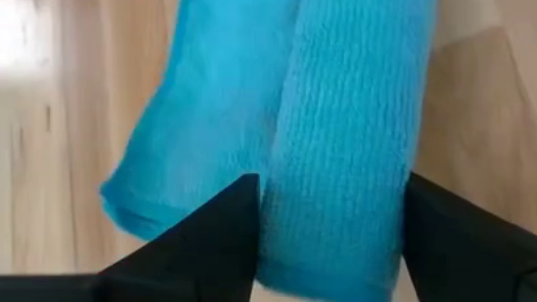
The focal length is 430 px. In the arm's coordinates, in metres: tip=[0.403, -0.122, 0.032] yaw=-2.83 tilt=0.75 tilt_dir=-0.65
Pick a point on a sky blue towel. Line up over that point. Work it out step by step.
Sky blue towel: pixel (307, 74)
Spot straight below the gripper: (323, 191)
Error right in the image ~ 0.002 m
Error up in the image ~ 0.029 m
Image right, in the arm's axes = (cos(yaw), sin(yaw)) = (cos(-2.83), sin(-2.83)) = (-0.952, -0.307)
Image up, in the arm's axes = (-sin(yaw), cos(yaw)) = (0.307, -0.952)
Move = error right * image right + error up * image up = 0.002 * (-0.952, -0.307) + 0.029 * (0.307, -0.952) = (0.007, -0.028) m
New position = tip + move = (0.403, -0.122) + (0.007, -0.028) = (0.410, -0.150) m
Length of the move = sqrt(0.007**2 + (-0.028)**2) = 0.029 m
Lined up before moving (within 0.02 m)? 0.029 >= 0.02, so no
